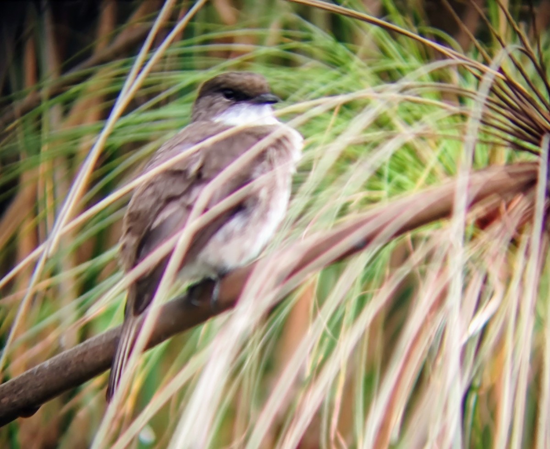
### Distance between the bird at pixel (191,179) and the surface at (91,115) please
(in cm) Write numbers in words.
Fourteen centimetres

### State how much farther from the camera the surface at (11,1) is than the bird at pixel (191,179). (in cm) Write numbers in words.
Twenty centimetres

### Compared to the surface at (287,267), how much farther from the lens is the surface at (501,157), in cm? Write numbers in words.
Ten centimetres

### What's the camera's distance to the surface at (91,115), in cm? Write numbers in words.
Fifty-six centimetres

